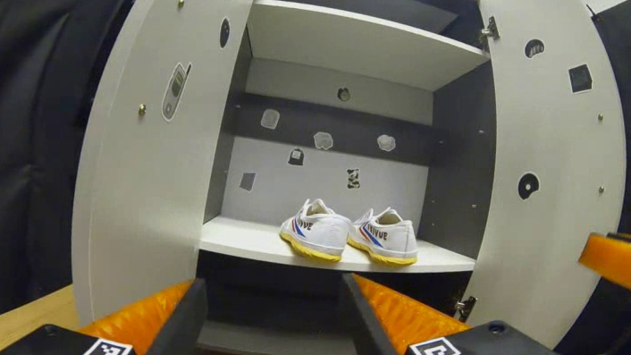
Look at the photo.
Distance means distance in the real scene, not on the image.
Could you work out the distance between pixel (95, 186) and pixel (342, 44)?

about 0.554 m

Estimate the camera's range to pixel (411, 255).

about 0.384 m

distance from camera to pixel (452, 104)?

about 0.609 m

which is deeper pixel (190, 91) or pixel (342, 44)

pixel (342, 44)

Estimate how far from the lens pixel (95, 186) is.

about 0.110 m

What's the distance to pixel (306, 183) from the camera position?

about 0.692 m

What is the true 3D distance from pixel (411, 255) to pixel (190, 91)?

about 0.366 m

